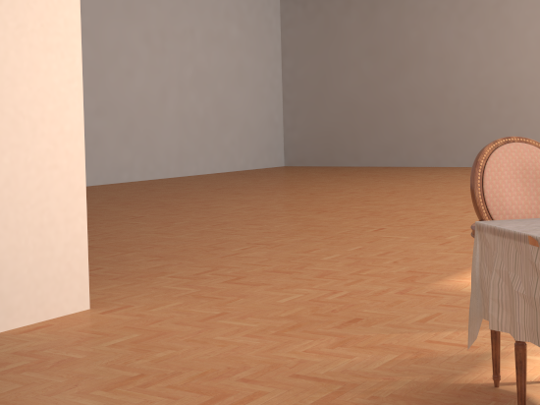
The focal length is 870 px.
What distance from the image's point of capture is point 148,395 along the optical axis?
3.32m

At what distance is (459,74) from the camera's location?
59.5 ft

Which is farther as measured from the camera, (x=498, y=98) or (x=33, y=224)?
(x=498, y=98)

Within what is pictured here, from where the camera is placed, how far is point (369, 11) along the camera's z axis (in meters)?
19.1

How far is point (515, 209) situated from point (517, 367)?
0.66 m

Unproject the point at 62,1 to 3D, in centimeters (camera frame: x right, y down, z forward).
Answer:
(-113, -109, 465)

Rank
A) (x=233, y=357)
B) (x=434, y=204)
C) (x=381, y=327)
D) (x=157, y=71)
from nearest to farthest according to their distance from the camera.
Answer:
(x=233, y=357) → (x=381, y=327) → (x=434, y=204) → (x=157, y=71)

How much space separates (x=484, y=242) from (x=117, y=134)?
45.2ft

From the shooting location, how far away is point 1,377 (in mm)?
3600

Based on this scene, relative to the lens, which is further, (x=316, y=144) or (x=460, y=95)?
(x=316, y=144)

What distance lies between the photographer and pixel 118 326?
4457 mm

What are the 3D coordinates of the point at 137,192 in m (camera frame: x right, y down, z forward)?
(-2.07, -0.17, 13.65)

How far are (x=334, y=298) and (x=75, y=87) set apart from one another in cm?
188

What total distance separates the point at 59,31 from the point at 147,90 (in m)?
12.1

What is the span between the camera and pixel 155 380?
3505mm

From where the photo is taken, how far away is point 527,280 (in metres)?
2.46

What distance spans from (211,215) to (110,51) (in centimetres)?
699

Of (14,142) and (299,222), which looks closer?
(14,142)

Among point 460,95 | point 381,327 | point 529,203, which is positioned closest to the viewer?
point 529,203

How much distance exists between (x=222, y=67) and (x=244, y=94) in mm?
1008

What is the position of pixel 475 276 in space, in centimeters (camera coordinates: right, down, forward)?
(65, 23, 277)

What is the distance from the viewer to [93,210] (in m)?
10.7

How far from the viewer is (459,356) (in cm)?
375
